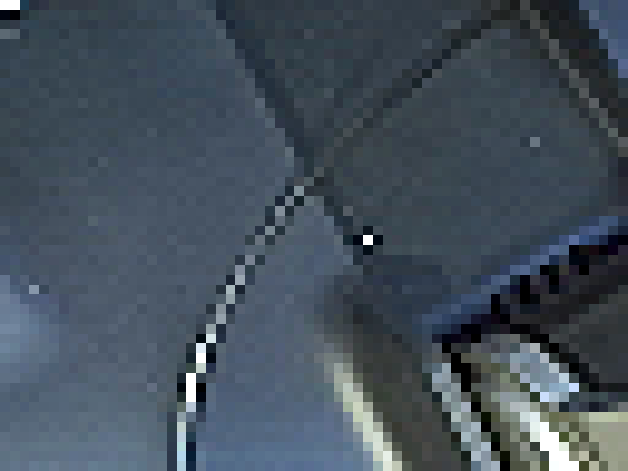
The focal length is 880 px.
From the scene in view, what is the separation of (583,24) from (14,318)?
0.335 m

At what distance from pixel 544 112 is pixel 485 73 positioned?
4.1cm

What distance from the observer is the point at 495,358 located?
14.38 inches

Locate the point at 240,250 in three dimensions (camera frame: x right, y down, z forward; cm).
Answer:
(-3.3, 0.7, 42.2)

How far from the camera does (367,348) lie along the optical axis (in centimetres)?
40.8

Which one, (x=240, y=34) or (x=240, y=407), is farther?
(x=240, y=34)

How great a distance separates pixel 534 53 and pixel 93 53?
246 mm

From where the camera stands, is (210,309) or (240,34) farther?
(240,34)

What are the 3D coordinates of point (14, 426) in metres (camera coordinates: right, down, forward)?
(-0.123, 0.081, 0.388)

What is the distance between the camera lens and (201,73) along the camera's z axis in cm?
44.3

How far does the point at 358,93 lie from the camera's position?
49.1cm

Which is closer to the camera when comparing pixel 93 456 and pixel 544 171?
pixel 93 456

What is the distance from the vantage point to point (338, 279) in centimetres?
42.2

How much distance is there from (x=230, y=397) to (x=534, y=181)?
0.207m

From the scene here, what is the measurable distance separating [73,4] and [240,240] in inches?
5.43

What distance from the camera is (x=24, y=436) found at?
0.388m

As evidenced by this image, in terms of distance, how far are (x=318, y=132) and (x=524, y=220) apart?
0.122 m

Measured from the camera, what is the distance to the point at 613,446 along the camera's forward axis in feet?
0.993

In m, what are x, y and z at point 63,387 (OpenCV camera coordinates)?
(-0.105, 0.066, 0.395)

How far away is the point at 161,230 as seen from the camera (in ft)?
1.375

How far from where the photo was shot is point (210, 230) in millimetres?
423
